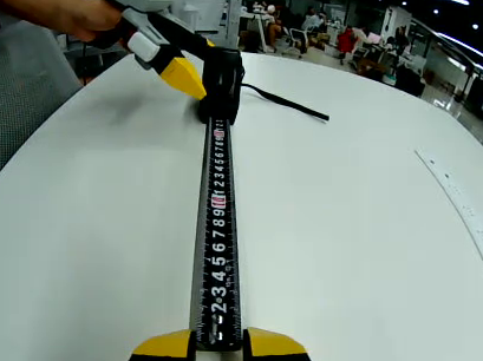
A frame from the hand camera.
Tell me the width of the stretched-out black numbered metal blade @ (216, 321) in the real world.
2.5cm
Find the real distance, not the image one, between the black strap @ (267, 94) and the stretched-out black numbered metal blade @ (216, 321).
33.7cm
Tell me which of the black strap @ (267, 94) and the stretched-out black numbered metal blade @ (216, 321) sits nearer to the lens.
the stretched-out black numbered metal blade
